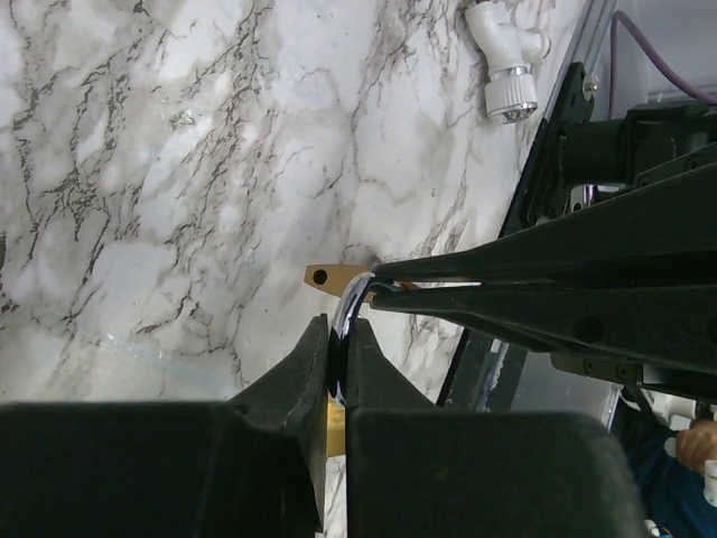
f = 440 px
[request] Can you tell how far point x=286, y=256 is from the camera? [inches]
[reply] 9 inches
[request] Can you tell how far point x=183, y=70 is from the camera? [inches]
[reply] 7 inches
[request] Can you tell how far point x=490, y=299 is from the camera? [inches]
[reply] 6 inches
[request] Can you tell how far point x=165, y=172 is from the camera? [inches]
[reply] 7 inches
